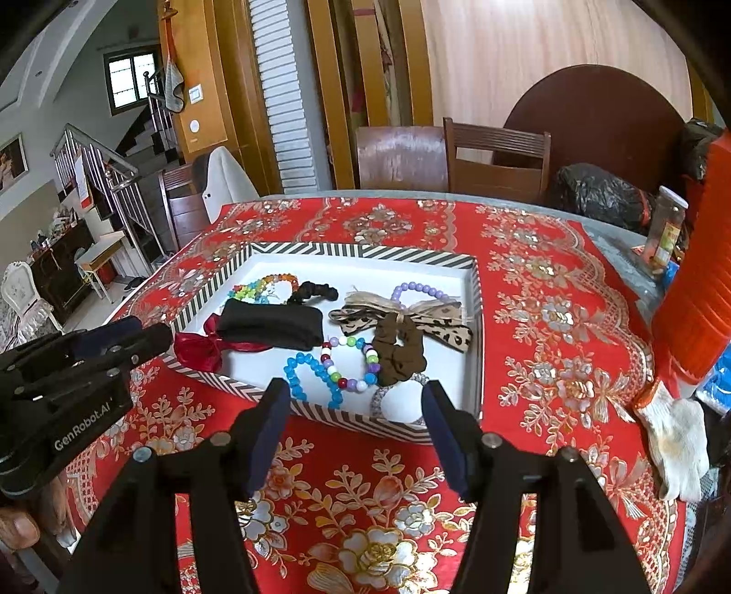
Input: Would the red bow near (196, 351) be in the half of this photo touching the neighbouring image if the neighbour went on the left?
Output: Yes.
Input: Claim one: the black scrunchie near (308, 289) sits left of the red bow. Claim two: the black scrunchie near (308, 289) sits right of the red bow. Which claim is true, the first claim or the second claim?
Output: The second claim.
